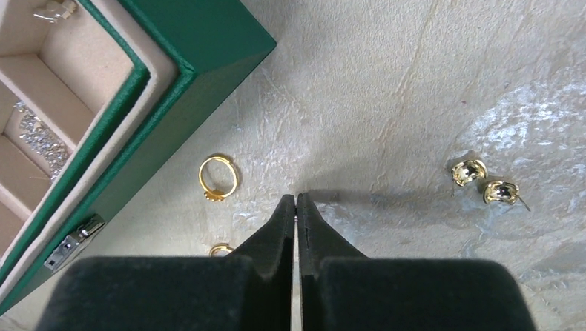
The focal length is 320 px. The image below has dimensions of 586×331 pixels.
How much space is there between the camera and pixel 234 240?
0.185 m

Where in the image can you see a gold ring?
[218, 178]

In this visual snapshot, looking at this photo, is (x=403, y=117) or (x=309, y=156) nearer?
(x=403, y=117)

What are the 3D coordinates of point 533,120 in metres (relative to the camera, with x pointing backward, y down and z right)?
(-0.112, -0.016, 0.086)

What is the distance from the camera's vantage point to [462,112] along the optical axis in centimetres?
11.8

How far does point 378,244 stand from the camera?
155 mm

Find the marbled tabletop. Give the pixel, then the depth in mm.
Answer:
(424, 74), 116 mm

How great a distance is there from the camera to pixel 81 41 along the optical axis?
10.6 centimetres

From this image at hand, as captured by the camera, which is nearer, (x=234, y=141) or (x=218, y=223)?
(x=234, y=141)

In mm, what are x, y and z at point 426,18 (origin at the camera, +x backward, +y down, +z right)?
(-109, -50, 46)

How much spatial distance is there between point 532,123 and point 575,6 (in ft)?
0.123

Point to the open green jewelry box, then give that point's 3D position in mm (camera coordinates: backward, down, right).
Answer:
(202, 37), at (-91, -36, -25)

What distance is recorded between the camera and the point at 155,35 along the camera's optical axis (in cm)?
7.8

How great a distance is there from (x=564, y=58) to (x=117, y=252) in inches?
10.32

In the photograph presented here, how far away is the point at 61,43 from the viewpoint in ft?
0.355

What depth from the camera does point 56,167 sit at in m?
0.131

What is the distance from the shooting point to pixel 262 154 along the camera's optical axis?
0.153m

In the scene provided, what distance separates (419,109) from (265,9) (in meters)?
0.070

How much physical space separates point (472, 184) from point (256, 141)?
9.4 cm

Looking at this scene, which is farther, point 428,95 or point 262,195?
point 262,195
